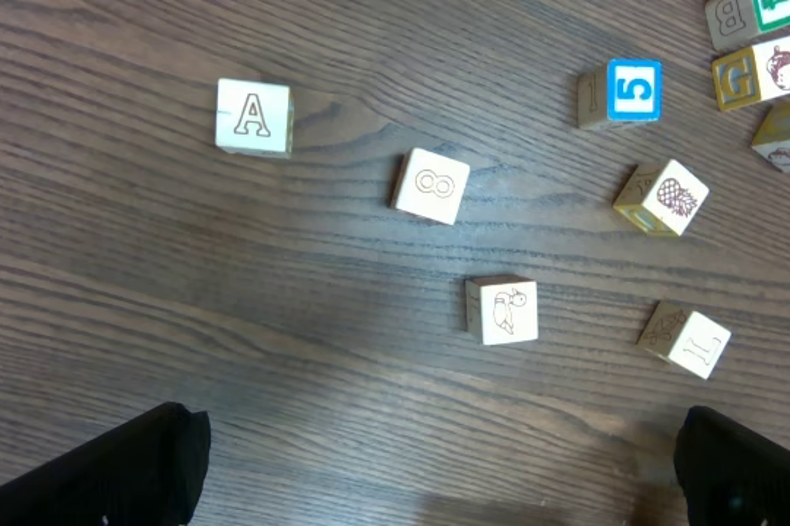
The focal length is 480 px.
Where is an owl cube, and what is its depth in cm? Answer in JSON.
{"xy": [663, 196], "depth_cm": 25.0}
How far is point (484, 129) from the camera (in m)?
0.26
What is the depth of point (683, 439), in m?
0.09
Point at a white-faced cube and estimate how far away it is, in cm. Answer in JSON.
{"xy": [503, 294], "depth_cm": 23.8}
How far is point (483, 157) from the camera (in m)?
0.26
